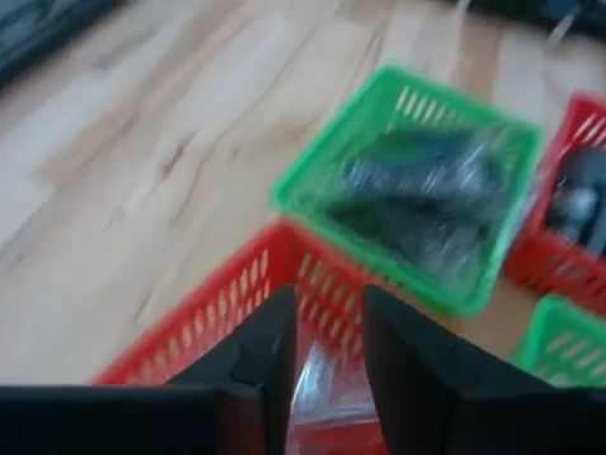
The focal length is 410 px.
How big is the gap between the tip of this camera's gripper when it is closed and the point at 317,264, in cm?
8.6

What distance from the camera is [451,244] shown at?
0.203 m

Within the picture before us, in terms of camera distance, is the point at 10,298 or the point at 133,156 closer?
the point at 10,298

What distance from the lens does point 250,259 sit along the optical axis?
18.7 cm

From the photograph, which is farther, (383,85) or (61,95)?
(61,95)

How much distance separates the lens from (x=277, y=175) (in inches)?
11.38

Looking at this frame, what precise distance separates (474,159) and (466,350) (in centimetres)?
14.7

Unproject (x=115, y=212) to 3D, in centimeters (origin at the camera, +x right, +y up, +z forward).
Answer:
(-11.8, 0.9, 25.4)

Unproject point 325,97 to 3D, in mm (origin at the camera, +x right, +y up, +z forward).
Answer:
(18, 109, 345)

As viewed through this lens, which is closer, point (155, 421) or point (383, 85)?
point (155, 421)

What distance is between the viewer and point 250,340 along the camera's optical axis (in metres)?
0.071

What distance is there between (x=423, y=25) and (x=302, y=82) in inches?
6.90

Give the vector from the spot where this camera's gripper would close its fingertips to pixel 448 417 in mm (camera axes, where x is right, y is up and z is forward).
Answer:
(13, -8, -50)

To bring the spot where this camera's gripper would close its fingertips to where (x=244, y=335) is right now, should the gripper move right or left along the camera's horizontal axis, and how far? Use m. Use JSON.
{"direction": "left", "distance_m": 0.019}

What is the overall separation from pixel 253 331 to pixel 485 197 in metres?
0.176

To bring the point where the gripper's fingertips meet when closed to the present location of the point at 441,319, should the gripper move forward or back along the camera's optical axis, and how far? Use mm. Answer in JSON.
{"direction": "forward", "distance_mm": 81}

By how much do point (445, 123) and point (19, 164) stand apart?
289 millimetres

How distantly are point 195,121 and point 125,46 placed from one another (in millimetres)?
117

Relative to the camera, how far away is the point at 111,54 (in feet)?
1.133

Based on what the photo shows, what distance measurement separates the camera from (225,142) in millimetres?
301

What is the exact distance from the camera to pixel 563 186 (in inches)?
10.36

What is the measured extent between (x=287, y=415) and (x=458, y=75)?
38.7 cm

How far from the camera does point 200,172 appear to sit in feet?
0.925

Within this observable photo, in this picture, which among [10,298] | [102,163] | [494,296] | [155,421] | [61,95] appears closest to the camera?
[155,421]

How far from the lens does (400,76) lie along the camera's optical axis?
11.06 inches

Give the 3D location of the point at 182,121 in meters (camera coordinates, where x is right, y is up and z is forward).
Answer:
(-0.091, 0.080, 0.308)

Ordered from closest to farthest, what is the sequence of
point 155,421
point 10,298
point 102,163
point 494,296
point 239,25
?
point 155,421 → point 10,298 → point 494,296 → point 102,163 → point 239,25
